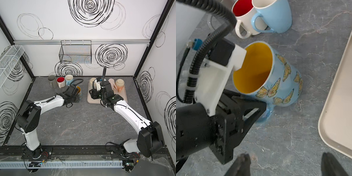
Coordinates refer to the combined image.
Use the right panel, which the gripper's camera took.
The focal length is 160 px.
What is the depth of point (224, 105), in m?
0.210
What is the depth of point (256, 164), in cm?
32.5
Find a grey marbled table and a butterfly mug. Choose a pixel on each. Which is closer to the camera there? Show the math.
Grey marbled table: at (292, 146), depth ~ 31.4 cm
Butterfly mug: at (281, 79), depth ~ 25.8 cm
Compare the depths: 25.8 < 31.4
Closer to the camera: butterfly mug
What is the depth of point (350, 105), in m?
0.304
